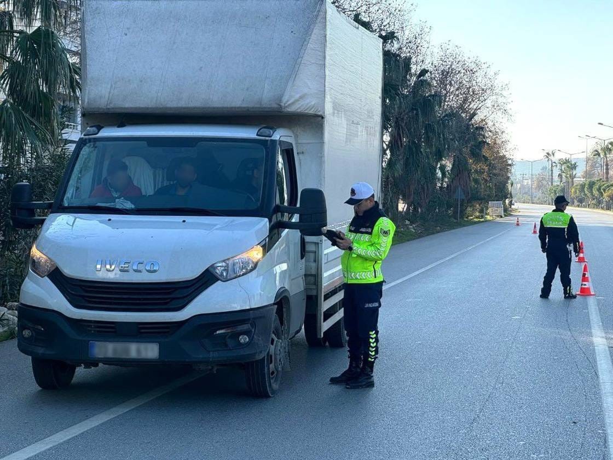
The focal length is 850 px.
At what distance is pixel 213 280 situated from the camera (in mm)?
6254

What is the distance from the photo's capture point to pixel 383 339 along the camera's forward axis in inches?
401

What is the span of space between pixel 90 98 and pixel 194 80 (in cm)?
99

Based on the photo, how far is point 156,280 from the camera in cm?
613

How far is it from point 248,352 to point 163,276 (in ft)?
2.83

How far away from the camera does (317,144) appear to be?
791 centimetres

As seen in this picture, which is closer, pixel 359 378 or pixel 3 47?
pixel 359 378

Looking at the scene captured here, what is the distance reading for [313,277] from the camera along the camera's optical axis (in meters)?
7.91

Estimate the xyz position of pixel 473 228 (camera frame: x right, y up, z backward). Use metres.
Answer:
(9.78, 0.11, -50.09)

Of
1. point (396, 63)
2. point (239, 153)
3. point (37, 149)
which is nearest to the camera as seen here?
point (239, 153)

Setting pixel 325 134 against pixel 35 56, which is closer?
pixel 325 134

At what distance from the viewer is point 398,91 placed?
3475 cm

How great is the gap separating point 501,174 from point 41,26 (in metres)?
60.7

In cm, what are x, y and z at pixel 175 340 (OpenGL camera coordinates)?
(-95, -80, -620)

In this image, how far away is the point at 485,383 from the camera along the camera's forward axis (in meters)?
7.77

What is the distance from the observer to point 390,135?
38531mm

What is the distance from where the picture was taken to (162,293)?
20.3ft

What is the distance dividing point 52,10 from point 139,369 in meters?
7.33

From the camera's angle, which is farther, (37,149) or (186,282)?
(37,149)

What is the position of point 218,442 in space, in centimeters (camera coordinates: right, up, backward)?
(-59, -142, -571)

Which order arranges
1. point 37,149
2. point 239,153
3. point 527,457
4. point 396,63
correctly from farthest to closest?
point 396,63
point 37,149
point 239,153
point 527,457

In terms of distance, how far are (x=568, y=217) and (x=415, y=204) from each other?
3588 centimetres

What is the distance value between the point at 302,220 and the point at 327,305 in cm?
171
